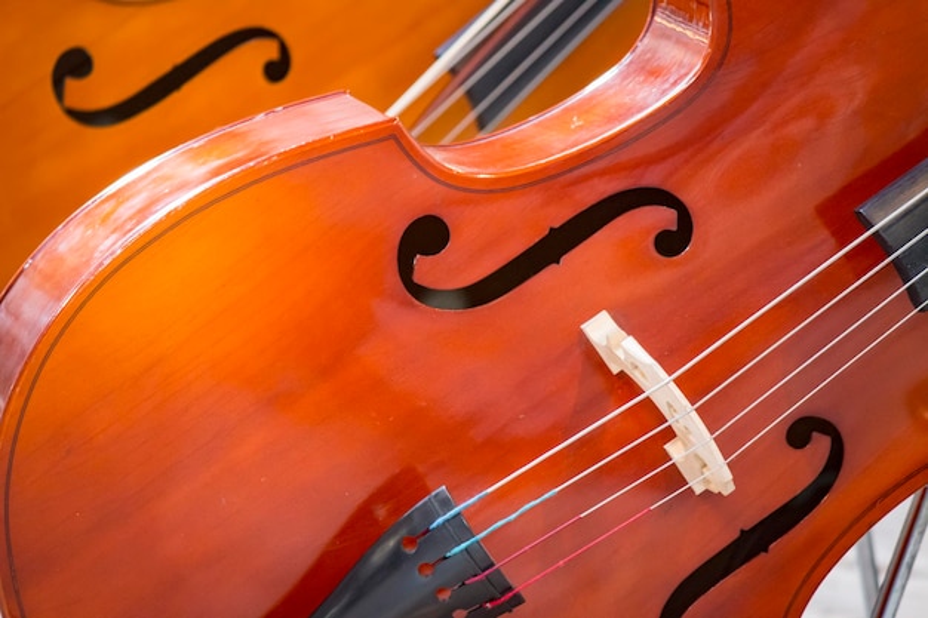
| depth reading for the cello string located at [675, 374] (cm) | 87 |
| depth reading for the surface at [777, 191] (cm) | 89 |
| depth reading for the surface at [918, 414] (cm) | 95 |
